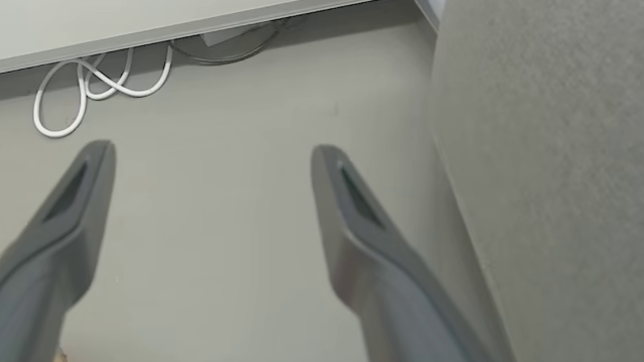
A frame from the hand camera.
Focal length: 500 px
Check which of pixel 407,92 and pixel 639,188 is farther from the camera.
pixel 407,92

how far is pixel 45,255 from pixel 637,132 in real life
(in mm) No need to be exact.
181

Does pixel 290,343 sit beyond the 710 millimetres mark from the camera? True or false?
False

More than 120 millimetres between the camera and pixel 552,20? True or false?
True

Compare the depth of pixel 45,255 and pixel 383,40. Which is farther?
pixel 383,40

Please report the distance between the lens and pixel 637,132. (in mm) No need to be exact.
178

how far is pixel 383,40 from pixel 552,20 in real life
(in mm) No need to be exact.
461

